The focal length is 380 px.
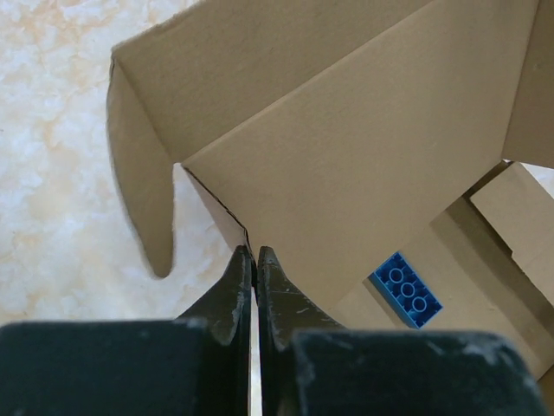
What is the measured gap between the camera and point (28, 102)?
379 mm

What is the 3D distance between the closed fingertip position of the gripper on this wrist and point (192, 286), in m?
0.224

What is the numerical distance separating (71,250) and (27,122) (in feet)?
0.479

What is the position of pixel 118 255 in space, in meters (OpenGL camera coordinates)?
(-0.154, -0.046, -0.353)

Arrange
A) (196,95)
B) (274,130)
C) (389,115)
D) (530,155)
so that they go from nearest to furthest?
(196,95) < (274,130) < (389,115) < (530,155)

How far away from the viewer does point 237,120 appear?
161 mm

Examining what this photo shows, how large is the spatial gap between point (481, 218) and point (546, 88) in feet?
0.461

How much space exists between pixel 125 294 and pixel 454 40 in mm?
327

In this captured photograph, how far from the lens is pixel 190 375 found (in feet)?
0.101

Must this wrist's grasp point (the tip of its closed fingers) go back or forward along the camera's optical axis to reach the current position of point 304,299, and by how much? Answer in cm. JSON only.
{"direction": "back", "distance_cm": 5.5}

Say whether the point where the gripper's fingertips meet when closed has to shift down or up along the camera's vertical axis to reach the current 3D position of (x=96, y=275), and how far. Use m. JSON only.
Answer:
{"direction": "down", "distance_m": 0.045}

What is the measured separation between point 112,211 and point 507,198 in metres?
0.364

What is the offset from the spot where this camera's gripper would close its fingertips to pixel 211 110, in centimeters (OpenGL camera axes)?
(-1.9, 5.9, -0.2)

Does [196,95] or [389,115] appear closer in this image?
[196,95]

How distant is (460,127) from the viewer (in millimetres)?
264

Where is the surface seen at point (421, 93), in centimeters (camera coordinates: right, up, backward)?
(8.3, 6.7, -22.1)

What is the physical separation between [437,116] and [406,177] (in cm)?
4.3

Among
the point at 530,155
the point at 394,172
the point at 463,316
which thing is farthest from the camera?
the point at 463,316

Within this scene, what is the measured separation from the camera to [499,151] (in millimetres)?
315

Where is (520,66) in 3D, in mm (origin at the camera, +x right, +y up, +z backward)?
(167, 97, -264)

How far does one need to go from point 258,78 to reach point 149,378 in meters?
0.142

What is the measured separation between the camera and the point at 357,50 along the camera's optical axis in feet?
0.586

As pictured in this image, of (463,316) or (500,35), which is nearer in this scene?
(500,35)

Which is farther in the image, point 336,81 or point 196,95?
point 336,81

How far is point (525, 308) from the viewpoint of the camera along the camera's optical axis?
14.09 inches

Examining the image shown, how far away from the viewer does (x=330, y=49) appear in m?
0.169

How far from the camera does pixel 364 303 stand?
34.6 cm
